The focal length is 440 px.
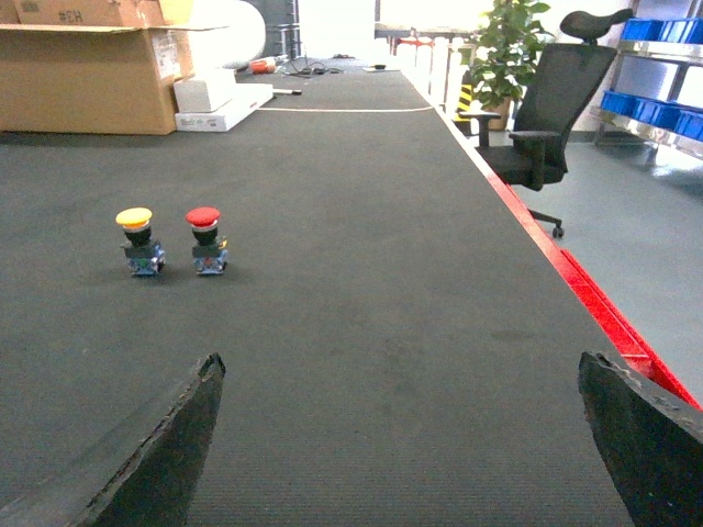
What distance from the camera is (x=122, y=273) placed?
21.48 inches

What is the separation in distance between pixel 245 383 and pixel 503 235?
17.70 inches

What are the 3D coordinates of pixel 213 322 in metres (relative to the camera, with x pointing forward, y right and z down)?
(0.466, -0.152, 0.051)

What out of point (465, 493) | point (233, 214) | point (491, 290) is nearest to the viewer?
point (465, 493)

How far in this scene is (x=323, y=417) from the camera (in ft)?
1.182

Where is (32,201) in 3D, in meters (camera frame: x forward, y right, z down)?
(0.763, -0.564, -0.126)

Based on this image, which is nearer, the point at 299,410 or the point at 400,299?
the point at 299,410

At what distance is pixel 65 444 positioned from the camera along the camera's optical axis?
336 mm

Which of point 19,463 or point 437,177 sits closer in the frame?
point 19,463

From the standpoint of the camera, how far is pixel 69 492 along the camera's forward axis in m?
0.063

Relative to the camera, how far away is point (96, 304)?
490 mm

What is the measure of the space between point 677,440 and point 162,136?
1254 mm

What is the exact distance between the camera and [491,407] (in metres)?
0.370

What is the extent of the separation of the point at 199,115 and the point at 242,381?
96.8 cm

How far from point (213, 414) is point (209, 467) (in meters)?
0.265

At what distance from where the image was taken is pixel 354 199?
785 mm

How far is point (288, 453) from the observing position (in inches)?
13.10
